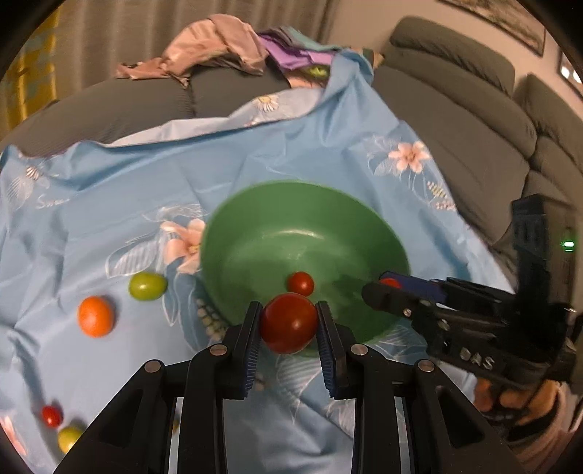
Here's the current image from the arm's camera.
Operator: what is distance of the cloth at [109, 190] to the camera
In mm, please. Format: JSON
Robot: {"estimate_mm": 315}
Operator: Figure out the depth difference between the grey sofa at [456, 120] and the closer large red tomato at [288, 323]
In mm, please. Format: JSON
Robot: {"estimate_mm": 401}
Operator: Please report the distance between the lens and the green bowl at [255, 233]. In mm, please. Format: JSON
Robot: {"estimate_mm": 279}
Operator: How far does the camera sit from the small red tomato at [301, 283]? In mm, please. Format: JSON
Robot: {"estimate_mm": 241}
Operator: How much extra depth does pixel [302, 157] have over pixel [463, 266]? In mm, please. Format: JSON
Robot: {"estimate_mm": 160}
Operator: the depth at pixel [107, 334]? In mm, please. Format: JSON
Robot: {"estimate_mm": 176}
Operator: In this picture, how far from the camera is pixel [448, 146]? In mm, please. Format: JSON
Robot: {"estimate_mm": 498}
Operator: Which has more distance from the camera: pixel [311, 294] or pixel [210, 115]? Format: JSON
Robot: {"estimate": "pixel [210, 115]"}
